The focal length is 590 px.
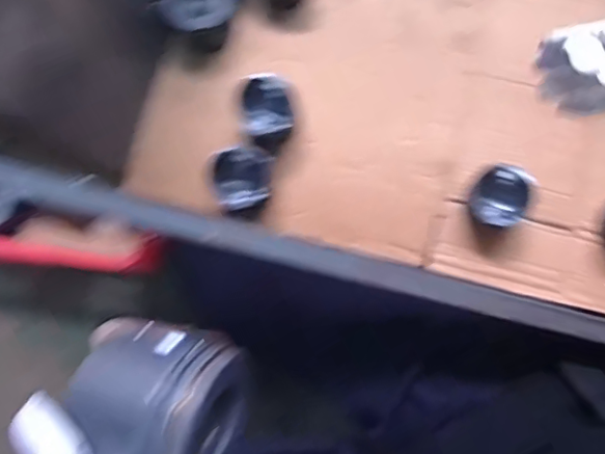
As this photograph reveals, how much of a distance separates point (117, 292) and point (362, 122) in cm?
56.9

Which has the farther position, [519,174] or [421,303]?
[519,174]

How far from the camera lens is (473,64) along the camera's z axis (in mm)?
891

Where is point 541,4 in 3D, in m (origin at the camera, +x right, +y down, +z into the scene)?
(0.379, -0.353, 0.876)

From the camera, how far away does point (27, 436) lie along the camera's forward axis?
34.1 cm

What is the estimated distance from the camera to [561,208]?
0.818 m

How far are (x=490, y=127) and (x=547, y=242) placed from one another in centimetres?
19.8

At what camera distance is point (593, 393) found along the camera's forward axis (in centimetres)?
43.5

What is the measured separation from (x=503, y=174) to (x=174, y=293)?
25.81 inches

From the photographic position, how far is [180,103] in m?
0.946

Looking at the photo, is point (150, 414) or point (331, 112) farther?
point (331, 112)

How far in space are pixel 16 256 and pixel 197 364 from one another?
85.0cm

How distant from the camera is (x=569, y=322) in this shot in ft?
1.459

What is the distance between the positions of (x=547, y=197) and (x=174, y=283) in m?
0.682

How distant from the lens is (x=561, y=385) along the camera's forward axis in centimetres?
45.8

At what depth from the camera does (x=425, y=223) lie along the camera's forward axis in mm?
836

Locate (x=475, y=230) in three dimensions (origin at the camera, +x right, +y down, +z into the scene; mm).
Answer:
(249, 4, 821)

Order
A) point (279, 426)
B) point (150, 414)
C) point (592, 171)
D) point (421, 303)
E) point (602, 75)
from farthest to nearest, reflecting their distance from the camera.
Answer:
point (279, 426) > point (592, 171) > point (421, 303) > point (602, 75) > point (150, 414)

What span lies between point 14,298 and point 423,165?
0.796 meters

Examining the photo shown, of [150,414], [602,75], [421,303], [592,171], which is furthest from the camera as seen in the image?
[592,171]

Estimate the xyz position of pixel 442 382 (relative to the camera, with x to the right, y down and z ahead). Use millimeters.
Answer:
(129, 141, 535)

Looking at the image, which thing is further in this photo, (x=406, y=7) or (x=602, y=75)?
(x=406, y=7)

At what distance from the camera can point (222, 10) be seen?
0.848m
